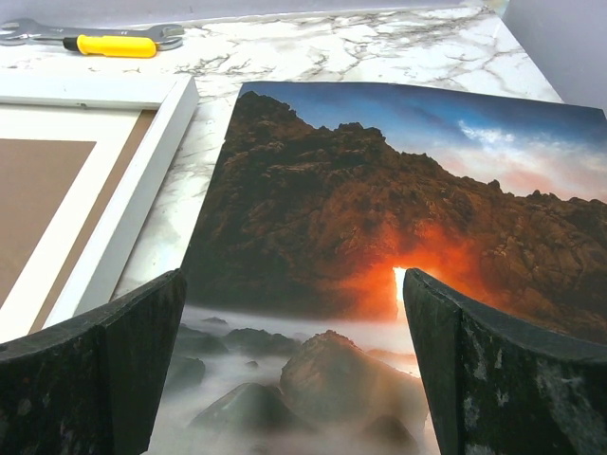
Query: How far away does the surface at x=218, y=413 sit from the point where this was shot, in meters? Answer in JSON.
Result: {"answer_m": 0.192}
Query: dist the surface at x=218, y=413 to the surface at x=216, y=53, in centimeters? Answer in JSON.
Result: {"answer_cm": 35.6}
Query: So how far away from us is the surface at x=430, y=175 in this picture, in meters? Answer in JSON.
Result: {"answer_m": 0.257}
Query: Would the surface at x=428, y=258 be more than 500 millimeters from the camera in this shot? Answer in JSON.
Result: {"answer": false}
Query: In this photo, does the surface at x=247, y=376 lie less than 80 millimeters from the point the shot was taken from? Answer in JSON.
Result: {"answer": false}
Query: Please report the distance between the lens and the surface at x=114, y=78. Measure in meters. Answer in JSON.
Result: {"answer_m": 0.352}
